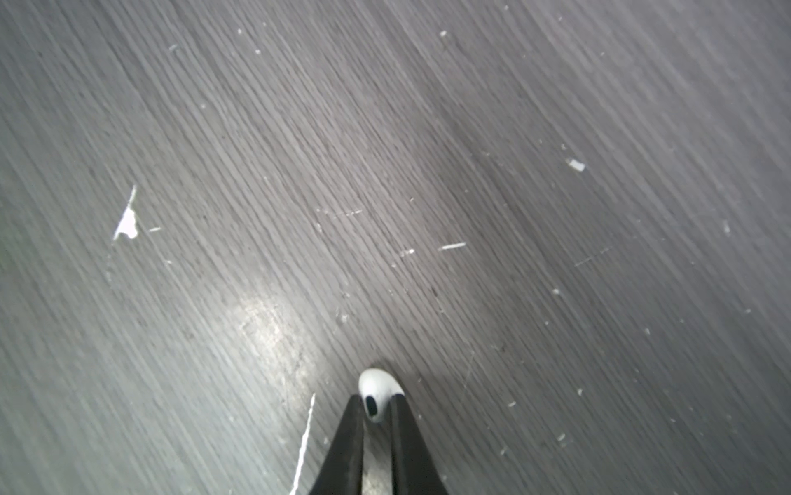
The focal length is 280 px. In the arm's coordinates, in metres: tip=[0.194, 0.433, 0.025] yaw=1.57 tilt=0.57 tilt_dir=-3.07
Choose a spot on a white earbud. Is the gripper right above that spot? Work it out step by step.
White earbud: pixel (377, 386)
Spot straight below the gripper: (375, 400)
Offset right in the image ≈ 0.001 m
Offset up in the image ≈ 0.005 m
Image right, in the arm's axes = (cos(yaw), sin(yaw)) = (cos(1.57), sin(1.57)) = (0.001, 1.000)
Image up, in the arm's axes = (-sin(yaw), cos(yaw)) = (-1.000, 0.001)
Move = offset right * image right + offset up * image up = 0.001 * (0.001, 1.000) + 0.005 * (-1.000, 0.001) = (-0.005, 0.001) m
Goal = tip + move = (0.194, 0.433) + (-0.005, 0.001) = (0.189, 0.434) m
Length of the move = sqrt((-0.005)^2 + 0.001^2) = 0.005 m
Lined up (within 0.02 m)? 0.005 < 0.02, so yes
